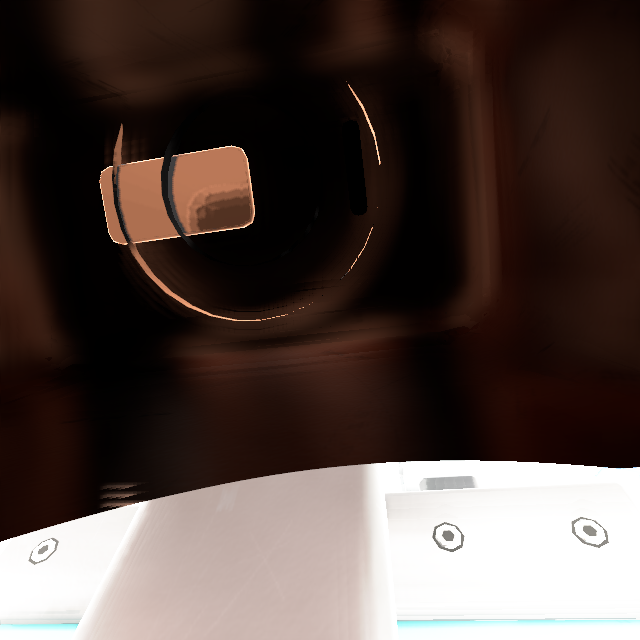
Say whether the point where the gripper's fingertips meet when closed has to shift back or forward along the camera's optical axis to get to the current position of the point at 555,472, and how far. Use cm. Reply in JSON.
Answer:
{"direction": "forward", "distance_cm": 18.3}

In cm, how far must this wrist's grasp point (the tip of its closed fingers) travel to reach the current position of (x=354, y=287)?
10.0

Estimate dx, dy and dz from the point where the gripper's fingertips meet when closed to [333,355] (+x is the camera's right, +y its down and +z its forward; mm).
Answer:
(-3, -7, -108)

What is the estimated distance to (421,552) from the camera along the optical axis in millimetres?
61

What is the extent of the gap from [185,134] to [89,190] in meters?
0.018

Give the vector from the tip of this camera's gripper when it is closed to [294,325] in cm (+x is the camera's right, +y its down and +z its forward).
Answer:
(-0.9, -1.0, -9.9)

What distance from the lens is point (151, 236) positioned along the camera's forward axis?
0.062 m

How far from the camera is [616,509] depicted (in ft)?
0.203

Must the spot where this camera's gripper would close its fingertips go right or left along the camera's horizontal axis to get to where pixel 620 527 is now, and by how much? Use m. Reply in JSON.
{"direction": "right", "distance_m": 0.040}

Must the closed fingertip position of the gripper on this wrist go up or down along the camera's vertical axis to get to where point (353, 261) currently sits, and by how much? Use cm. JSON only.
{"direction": "up", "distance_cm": 2.0}

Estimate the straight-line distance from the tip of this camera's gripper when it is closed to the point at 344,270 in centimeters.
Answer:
10.1

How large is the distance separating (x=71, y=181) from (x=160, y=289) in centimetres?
2.2

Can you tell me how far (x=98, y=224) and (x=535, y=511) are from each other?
84 millimetres

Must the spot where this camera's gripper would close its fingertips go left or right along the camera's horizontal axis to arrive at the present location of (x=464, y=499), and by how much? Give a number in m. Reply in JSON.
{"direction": "right", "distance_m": 0.020}

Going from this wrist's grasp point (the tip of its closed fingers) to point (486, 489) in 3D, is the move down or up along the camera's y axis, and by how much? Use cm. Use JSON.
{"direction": "down", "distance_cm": 1.8}

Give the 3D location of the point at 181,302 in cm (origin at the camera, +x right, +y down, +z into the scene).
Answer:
(-2.2, -0.3, 6.2)

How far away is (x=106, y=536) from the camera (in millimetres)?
72

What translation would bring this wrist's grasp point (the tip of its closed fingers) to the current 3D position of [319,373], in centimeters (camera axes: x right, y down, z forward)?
(-0.5, -0.6, -11.7)

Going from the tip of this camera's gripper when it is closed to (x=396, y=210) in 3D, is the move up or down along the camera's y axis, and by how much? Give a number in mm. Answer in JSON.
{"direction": "up", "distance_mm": 27}

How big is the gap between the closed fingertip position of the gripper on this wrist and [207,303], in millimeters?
99
